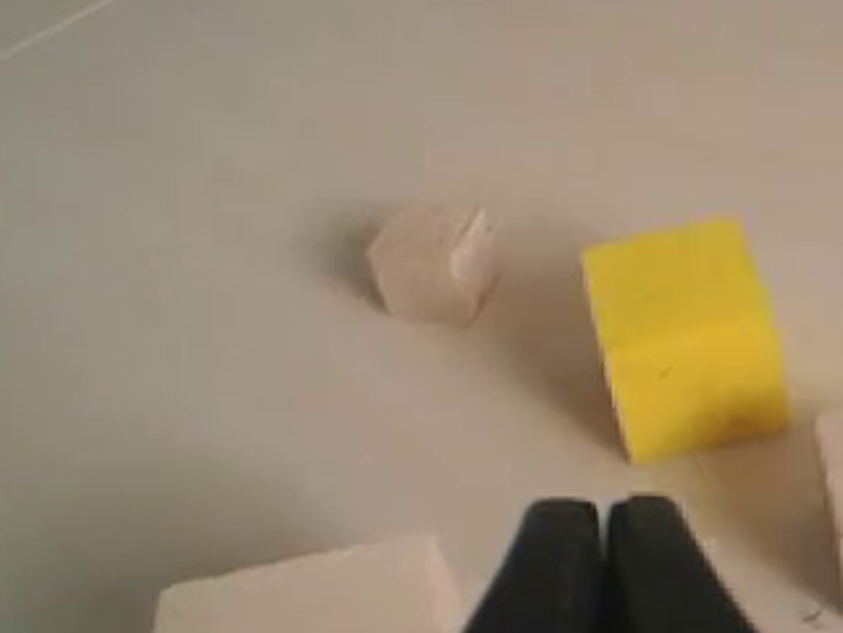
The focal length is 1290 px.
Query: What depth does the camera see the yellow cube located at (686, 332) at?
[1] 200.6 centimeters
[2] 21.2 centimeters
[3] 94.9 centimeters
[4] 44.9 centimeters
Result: 4
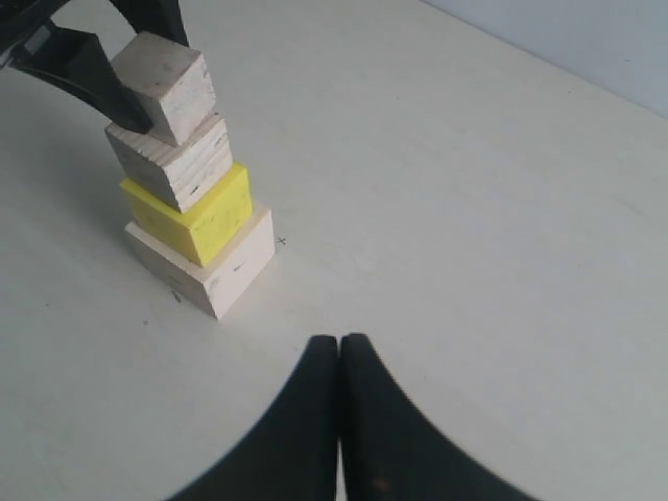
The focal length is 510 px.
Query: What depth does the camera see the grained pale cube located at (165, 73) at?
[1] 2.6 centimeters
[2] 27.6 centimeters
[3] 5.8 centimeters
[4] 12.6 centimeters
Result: 2
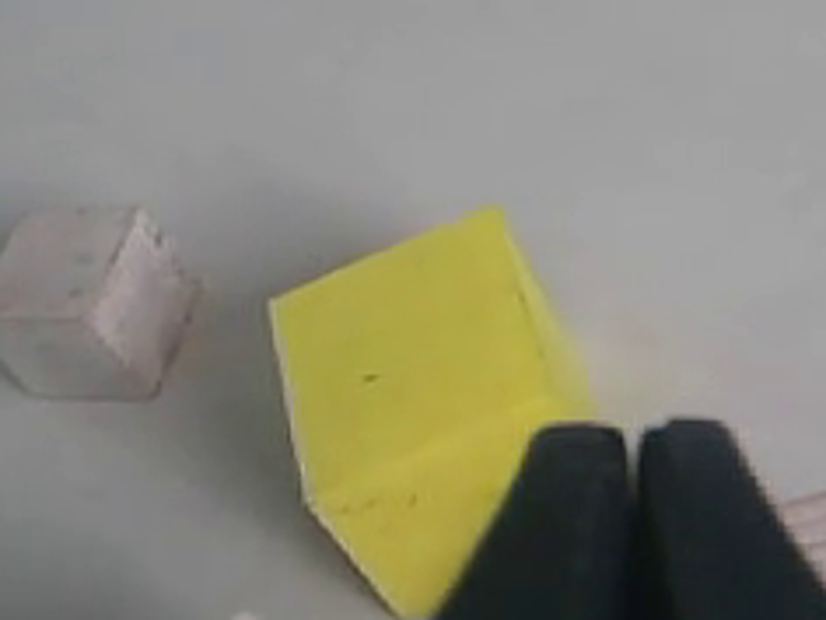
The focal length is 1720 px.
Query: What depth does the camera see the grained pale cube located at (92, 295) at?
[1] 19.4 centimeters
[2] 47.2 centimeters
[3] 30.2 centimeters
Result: 2
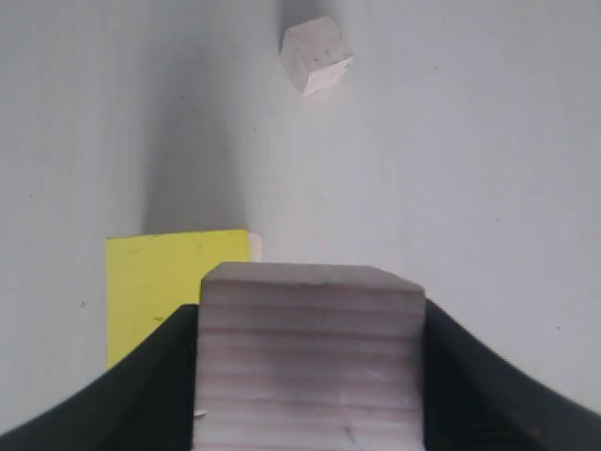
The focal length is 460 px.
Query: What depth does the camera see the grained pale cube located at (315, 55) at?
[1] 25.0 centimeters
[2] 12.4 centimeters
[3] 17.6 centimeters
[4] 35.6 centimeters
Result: 4
